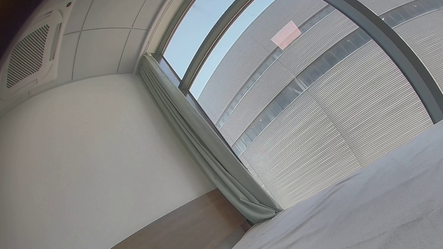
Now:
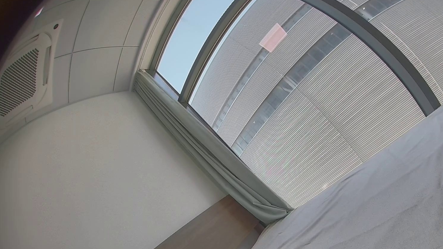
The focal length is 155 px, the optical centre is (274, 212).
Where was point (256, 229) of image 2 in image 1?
[243, 227]
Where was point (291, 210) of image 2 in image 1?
[280, 210]
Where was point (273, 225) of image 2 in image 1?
[259, 225]
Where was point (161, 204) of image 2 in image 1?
[145, 190]
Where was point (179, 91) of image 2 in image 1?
[181, 78]
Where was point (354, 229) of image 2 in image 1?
[337, 241]
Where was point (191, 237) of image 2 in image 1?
[170, 228]
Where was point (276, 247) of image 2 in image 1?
out of view
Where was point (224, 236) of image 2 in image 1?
[206, 232]
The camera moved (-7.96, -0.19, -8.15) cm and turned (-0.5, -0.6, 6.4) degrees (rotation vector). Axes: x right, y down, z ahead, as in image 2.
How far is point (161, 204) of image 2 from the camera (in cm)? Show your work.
Match in image 1: (145, 190)
Lens distortion: too large to triangulate
Depth ≈ 98.7 cm
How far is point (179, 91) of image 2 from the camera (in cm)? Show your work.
Match in image 1: (181, 78)
Lens distortion: too large to triangulate
Depth ≈ 120.8 cm
